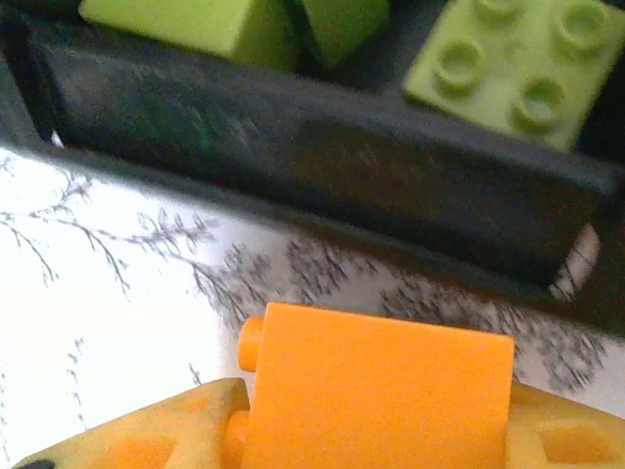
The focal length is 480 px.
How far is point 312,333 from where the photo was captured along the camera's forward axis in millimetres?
72

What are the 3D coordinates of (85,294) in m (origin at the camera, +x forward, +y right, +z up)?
(0.119, -0.054, -0.014)

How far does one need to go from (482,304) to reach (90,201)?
0.317 feet

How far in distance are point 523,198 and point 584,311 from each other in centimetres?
2.0

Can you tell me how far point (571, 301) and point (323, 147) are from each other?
42mm

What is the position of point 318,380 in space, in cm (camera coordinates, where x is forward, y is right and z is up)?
(7.1, 0.1, -2.1)

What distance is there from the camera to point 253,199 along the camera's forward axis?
80 millimetres

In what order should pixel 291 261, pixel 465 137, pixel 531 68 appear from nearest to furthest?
pixel 465 137 < pixel 531 68 < pixel 291 261

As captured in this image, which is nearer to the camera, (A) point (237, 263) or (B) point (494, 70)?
(B) point (494, 70)

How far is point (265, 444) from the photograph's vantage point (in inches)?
2.78

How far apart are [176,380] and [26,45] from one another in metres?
0.07

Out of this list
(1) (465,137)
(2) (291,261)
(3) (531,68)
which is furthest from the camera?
(2) (291,261)

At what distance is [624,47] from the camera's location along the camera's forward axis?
83 mm

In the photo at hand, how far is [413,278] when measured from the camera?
104 millimetres

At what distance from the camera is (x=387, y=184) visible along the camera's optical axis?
2.72 inches

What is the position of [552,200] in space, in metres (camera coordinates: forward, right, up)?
(0.061, 0.031, 0.004)

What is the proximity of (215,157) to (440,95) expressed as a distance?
0.04m

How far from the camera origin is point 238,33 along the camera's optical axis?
0.08 m

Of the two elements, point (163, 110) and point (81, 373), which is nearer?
point (163, 110)

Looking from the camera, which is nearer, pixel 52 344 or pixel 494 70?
pixel 494 70

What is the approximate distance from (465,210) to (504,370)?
0.02m

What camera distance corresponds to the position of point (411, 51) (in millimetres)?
109

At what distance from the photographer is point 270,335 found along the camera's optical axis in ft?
0.24
